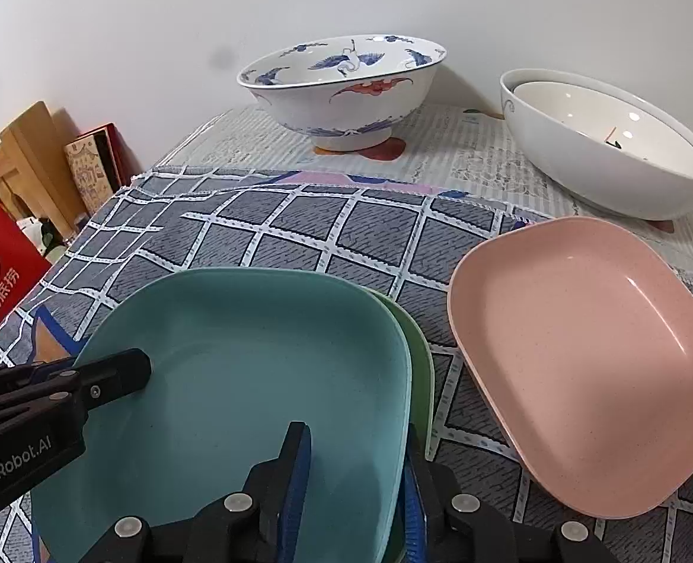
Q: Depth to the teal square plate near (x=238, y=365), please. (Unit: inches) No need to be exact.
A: 6 inches
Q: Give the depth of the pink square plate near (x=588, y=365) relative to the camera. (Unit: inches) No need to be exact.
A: 6 inches
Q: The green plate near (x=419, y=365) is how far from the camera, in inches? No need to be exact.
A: 5 inches
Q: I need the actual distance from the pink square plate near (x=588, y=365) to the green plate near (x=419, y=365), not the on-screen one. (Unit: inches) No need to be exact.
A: 4 inches
